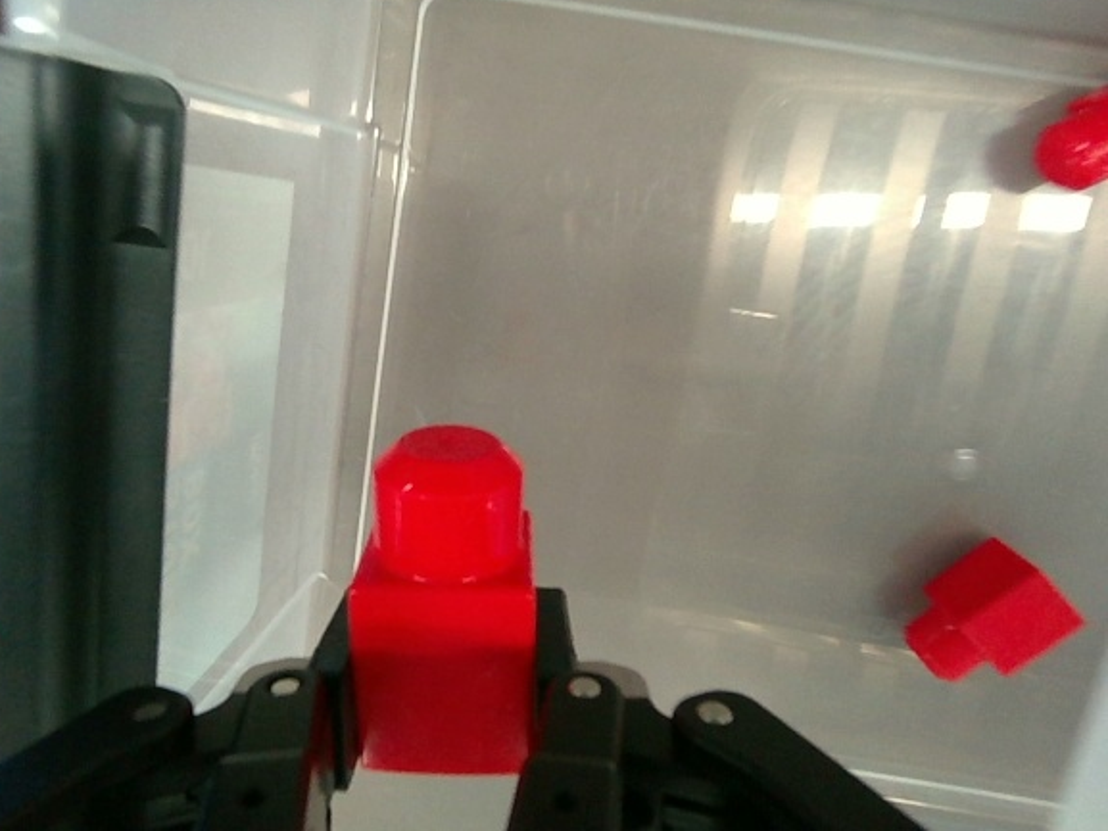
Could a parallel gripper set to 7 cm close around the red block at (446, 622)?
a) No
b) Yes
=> b
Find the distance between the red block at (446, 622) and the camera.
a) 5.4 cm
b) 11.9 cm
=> b
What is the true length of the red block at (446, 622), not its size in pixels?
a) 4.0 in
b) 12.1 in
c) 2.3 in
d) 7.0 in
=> c
